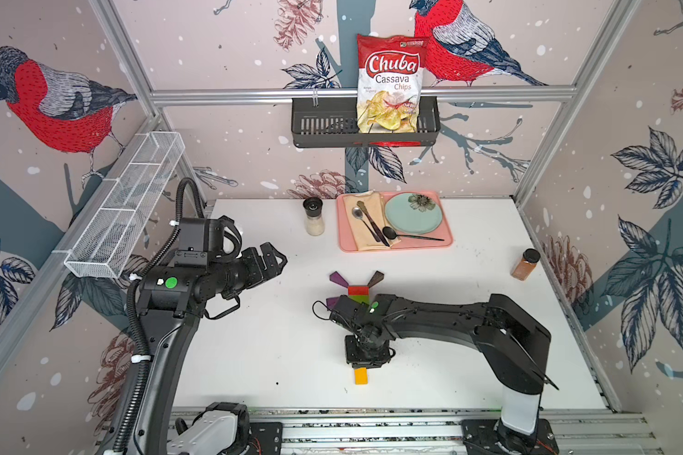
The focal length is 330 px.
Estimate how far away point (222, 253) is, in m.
0.543
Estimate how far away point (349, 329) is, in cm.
71.0
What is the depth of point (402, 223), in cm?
113.8
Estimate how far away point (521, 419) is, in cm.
60.2
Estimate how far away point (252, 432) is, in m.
0.753
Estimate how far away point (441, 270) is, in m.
1.017
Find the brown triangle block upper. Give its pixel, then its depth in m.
(378, 276), 0.993 m
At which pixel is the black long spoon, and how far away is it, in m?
(389, 232), 1.108 m
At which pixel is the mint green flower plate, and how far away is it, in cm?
(403, 213), 116.6 cm
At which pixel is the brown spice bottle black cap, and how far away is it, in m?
(522, 270), 0.976 m
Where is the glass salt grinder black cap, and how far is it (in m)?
(315, 226), 1.091 m
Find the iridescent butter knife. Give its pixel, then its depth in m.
(384, 240), 1.103 m
